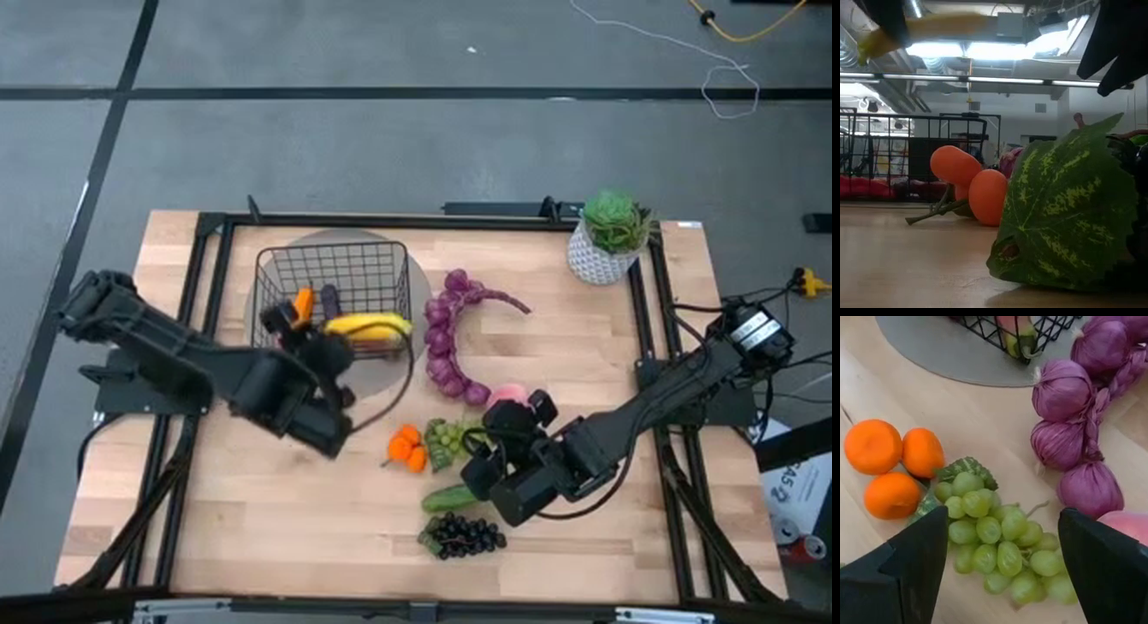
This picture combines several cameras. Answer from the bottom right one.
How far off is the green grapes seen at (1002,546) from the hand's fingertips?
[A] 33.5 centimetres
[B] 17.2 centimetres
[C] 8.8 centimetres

C

